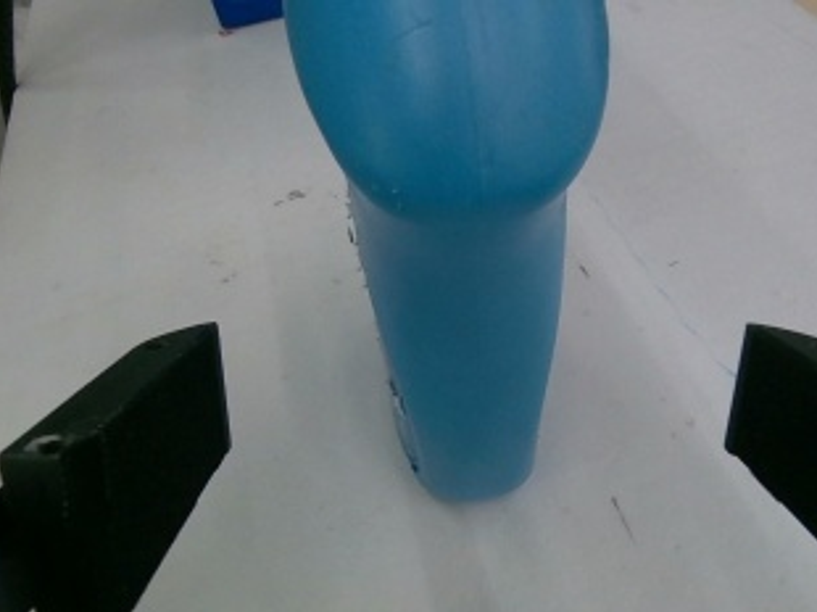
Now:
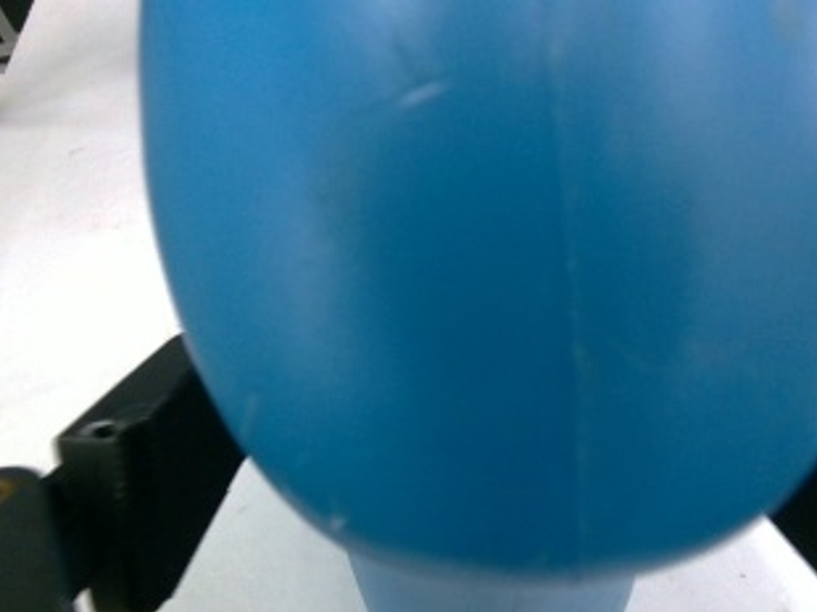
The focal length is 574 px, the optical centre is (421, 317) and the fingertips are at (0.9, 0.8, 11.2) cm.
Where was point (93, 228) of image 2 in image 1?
[131, 173]
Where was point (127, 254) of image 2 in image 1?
[161, 193]
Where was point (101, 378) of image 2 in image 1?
[157, 289]
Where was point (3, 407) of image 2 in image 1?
[82, 316]
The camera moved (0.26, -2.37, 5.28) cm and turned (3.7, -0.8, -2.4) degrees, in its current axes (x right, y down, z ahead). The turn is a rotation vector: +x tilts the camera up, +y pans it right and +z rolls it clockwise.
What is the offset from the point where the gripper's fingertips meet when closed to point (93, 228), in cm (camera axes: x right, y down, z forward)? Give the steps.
Same point in image 1: (131, 173)
Lens distortion: small
Corrected for the turn = (131, 173) rotated by (-3.7, 0.8, 2.4) degrees = (150, 201)
Shift in x = 150 - 93 = 57 px
Pixels from centre = 150 - 421 = -271 px
Depth = (focal length * move right - pixels from centre * move ahead) / shift = (574 * 0.26 - (-271) * 5.28) / 57 = (149.24 - (-1430.88)) / 57 = 1580.12 / 57 = 27.7 cm
Right of the camera: about -16.0 cm
Down from the camera: about -4.4 cm
Offset = (right, down, depth) - fingertips = (-16.0, -4.4, 27.7) - (0.9, 0.8, 11.2) = (-16.9, -5.2, 16.5) cm
Between the fingers? no
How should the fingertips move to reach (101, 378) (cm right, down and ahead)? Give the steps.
Same point in image 1: (157, 289)
Lens distortion: small
Corrected for the turn = (157, 289) rotated by (-3.7, 0.8, 2.4) degrees = (168, 315)
Shift in x = 168 - 101 = 67 px
Pixels from centre = 168 - 421 = -253 px
Depth = (focal length * move right - pixels from centre * move ahead) / shift = (574 * 0.26 - (-253) * 5.28) / 67 = (149.24 - (-1335.84)) / 67 = 1485.08 / 67 = 22.2 cm
Right of the camera = (x - centre x) * depth / focal length = (101 - 421) * 22.2 / 574 = -12.4 cm
Down from the camera = (y - centre y) * depth / focal length = (378 - 317) * 22.2 / 574 = 2.4 cm
Offset = (right, down, depth) - fingertips = (-12.4, 2.4, 22.2) - (0.9, 0.8, 11.2) = (-13.3, 1.6, 11.0) cm
Between the fingers? no
